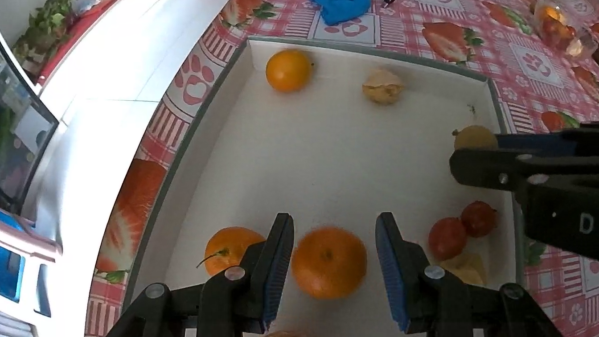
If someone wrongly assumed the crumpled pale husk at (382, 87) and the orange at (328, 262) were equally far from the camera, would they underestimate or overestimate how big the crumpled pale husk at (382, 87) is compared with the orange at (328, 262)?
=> underestimate
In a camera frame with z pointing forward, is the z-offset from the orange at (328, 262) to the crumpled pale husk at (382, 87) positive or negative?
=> positive
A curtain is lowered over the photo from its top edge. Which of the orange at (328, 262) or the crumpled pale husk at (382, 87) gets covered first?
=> the crumpled pale husk
